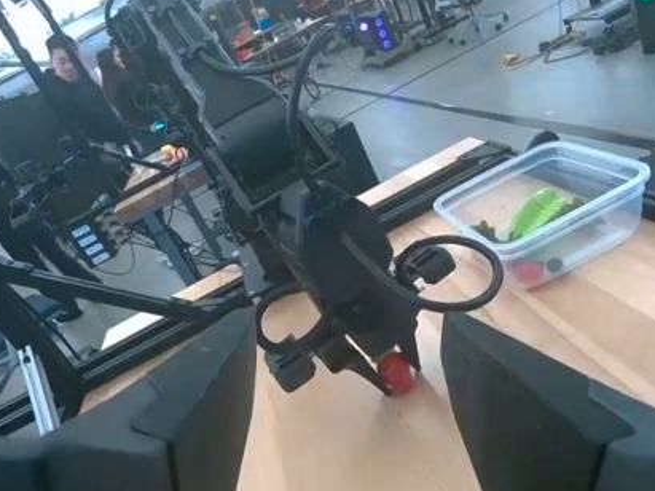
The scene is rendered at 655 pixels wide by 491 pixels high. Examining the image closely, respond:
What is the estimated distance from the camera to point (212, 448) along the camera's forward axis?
7.2 cm

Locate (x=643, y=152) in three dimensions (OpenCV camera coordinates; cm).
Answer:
(120.2, -35.5, 201.7)

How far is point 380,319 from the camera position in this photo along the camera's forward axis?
1.286 feet

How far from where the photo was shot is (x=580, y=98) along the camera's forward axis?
269.5cm

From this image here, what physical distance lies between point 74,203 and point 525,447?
2.59 meters

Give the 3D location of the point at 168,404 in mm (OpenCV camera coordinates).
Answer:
(-20, 20, 63)

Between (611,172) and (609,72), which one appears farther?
(609,72)

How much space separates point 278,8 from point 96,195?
9.673ft

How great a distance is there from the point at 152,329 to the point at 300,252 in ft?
1.81

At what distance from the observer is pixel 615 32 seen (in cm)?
298.6

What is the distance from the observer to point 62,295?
2.461ft

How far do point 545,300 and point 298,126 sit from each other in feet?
0.99

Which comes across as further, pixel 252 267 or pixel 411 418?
pixel 252 267

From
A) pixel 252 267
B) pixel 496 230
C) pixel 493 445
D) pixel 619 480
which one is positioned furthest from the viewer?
pixel 252 267

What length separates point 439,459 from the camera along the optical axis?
41.6cm

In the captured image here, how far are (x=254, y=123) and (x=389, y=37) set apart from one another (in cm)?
475.7

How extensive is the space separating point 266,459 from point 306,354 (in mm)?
136

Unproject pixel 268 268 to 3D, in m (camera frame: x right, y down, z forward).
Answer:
(-0.088, 0.034, 0.768)

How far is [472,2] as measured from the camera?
452.1 cm

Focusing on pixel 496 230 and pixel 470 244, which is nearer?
pixel 470 244

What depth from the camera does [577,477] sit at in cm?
6.5

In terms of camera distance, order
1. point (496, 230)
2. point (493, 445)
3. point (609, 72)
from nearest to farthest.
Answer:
1. point (493, 445)
2. point (496, 230)
3. point (609, 72)

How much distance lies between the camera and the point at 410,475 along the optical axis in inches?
16.25
